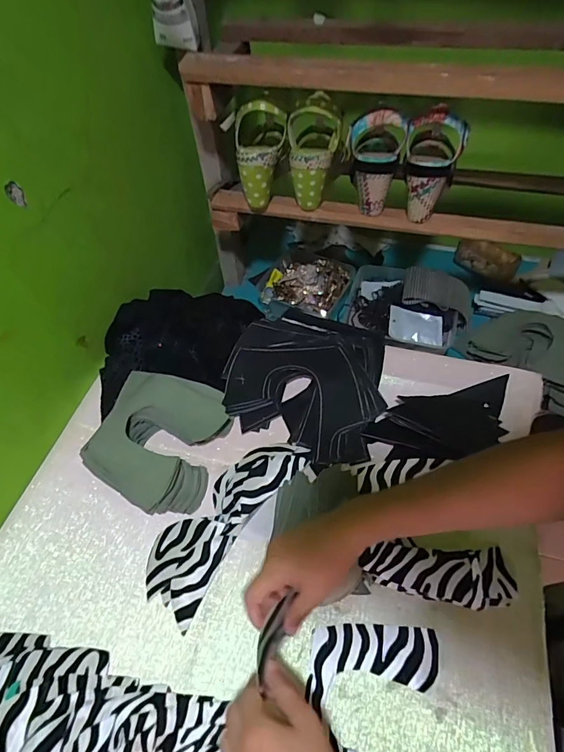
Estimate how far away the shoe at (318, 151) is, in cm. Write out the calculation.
Edge pixels: (314, 92), (314, 211)
Real size across the line of sight ~ 18.2 cm
Size in pixels = 211 - 92 = 119 px
Focal length ~ 430 px
Depth = focal length * real size / size in pixels = 430 * 18.2 / 119 = 65.8 cm
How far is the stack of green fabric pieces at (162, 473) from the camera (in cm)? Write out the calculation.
Edge pixels: (207, 385), (132, 504)
Real size across the line of sight ~ 17.8 cm
Size in pixels = sqrt((207 - 132)**2 + (504 - 385)**2) = 141 px
Depth = focal length * real size / size in pixels = 430 * 17.8 / 141 = 54.3 cm
